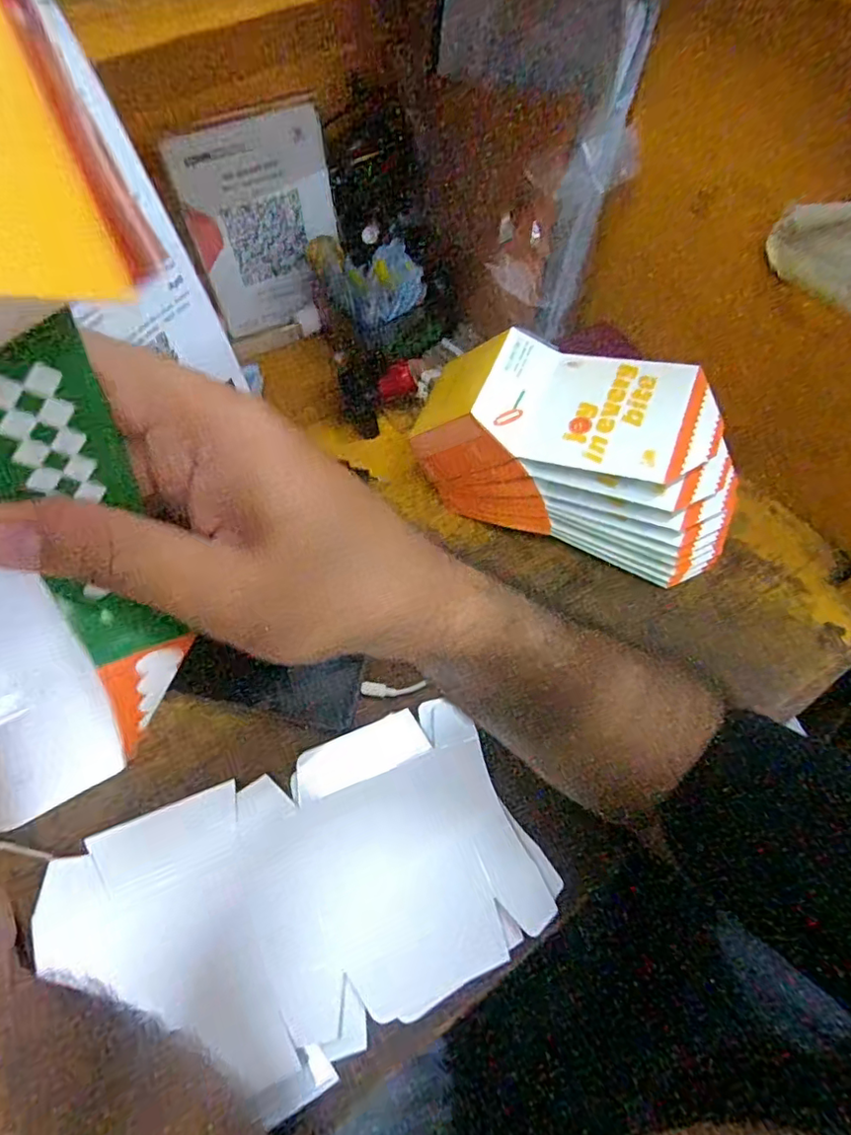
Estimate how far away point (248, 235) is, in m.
0.594
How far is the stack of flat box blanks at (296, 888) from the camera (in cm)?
40.1
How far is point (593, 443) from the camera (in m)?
0.437
